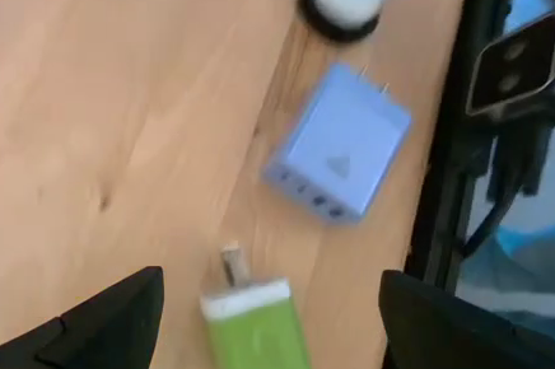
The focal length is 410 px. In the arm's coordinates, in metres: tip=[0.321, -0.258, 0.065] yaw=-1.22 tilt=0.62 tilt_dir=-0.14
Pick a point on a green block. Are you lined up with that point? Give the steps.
Green block: at (255, 326)
Where the gripper would land if lowered straight down: (216, 287)
Error right in the picture ≈ 0.010 m
Error up in the picture ≈ -0.013 m
Picture right, in the arm's axes = (cos(yaw), sin(yaw)) = (cos(-1.22), sin(-1.22)) = (0.344, -0.939)
Picture up, in the arm's axes = (-sin(yaw), cos(yaw)) = (0.939, 0.344)
Move = error right · picture right + error up · picture up = 0.010 · (0.344, -0.939) + (-0.013) · (0.939, 0.344) = (-0.009, -0.014) m
New position = tip + move = (0.321, -0.258) + (-0.009, -0.014) = (0.312, -0.272) m
Length of the move = √((-0.009)² + (-0.014)²) = 0.017 m
Lined up (within 0.02 m)? 0.017 < 0.02, so yes
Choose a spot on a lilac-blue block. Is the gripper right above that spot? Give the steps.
Lilac-blue block: at (327, 167)
Where the gripper would land if lowered straight down: (216, 287)
Error right in the picture ≈ 0.044 m
Error up in the picture ≈ 0.049 m
Picture right, in the arm's axes = (cos(yaw), sin(yaw)) = (cos(-1.22), sin(-1.22)) = (0.344, -0.939)
Picture up, in the arm's axes = (-sin(yaw), cos(yaw)) = (0.939, 0.344)
Move = error right · picture right + error up · picture up = 0.044 · (0.344, -0.939) + 0.049 · (0.939, 0.344) = (0.061, -0.024) m
New position = tip + move = (0.321, -0.258) + (0.061, -0.024) = (0.382, -0.282) m
Length of the move = √(0.061² + (-0.024)²) = 0.066 m
Lined up (within 0.02 m)? 0.066 ≥ 0.02, so no
